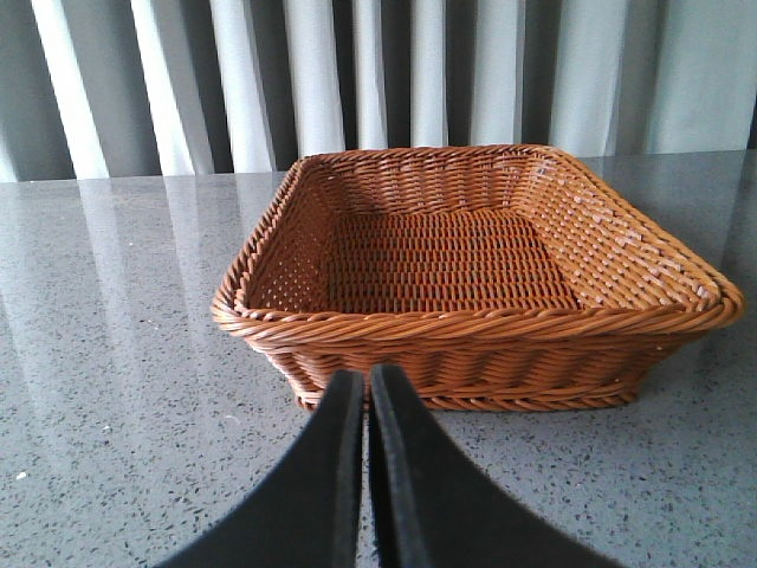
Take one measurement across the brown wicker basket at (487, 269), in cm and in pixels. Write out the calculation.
Real span ≈ 24.3 cm
Edge pixels: (226, 278), (724, 278)
Span in pixels = 724 - 226 = 498 px
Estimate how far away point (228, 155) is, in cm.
79.1
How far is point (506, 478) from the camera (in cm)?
25.5
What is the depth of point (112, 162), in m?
0.758
